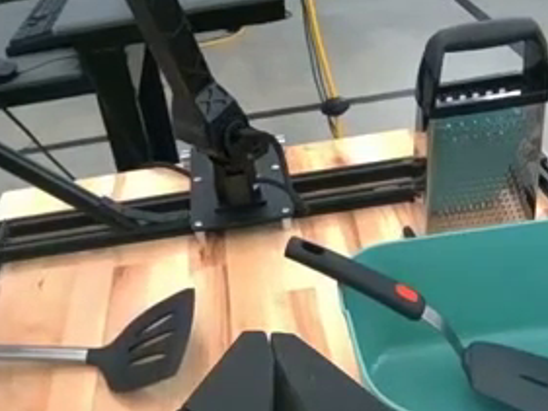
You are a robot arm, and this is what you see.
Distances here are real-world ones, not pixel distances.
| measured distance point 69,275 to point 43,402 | 197 millimetres |
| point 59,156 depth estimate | 2928 millimetres |
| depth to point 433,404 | 542 millimetres |
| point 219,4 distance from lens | 1139 millimetres |
